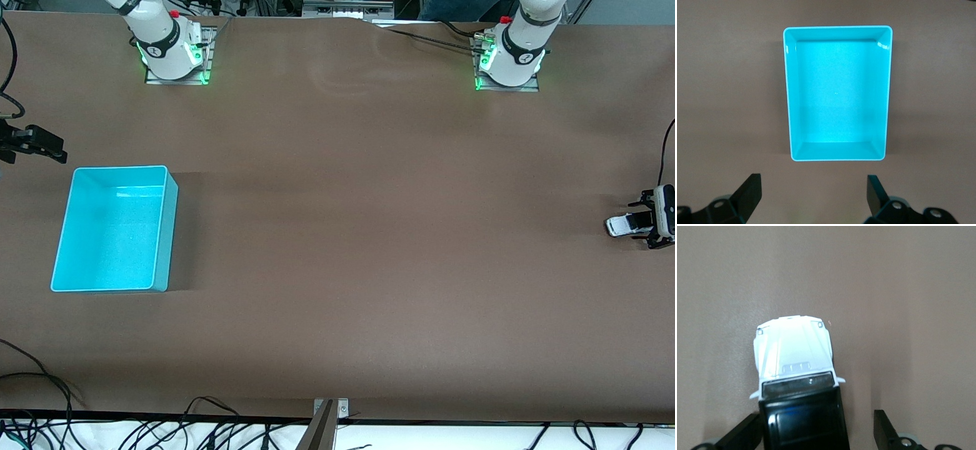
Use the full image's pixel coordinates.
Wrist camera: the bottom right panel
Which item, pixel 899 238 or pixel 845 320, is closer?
pixel 845 320

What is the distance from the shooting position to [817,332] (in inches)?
5.65

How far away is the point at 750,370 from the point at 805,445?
66mm

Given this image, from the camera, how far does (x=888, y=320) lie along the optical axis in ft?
0.543

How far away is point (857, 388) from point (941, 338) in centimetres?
9.0

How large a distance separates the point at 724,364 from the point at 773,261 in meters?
0.090

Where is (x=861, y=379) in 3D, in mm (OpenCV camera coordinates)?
(28, 33, 154)

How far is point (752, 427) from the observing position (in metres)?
0.135

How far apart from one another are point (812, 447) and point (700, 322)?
11.8cm

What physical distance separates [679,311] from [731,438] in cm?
9.8

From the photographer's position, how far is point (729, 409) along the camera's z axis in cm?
13.6

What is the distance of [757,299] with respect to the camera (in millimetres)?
153

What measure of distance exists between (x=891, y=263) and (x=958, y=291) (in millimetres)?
70

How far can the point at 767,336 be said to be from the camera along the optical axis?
13.6 cm

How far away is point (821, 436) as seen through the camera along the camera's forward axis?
0.118 metres

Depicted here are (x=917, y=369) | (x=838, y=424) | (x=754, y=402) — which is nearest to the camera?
(x=838, y=424)

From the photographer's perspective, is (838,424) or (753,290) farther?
(753,290)

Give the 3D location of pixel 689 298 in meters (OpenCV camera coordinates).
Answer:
(-0.102, -0.029, 0.145)

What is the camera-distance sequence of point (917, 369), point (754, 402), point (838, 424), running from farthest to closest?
point (917, 369), point (754, 402), point (838, 424)

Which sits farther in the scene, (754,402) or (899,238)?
(899,238)

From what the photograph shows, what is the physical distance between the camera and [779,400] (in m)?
0.118

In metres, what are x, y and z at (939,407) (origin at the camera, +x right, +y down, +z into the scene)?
(0.094, 0.058, 0.159)

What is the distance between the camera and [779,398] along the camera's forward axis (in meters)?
0.118
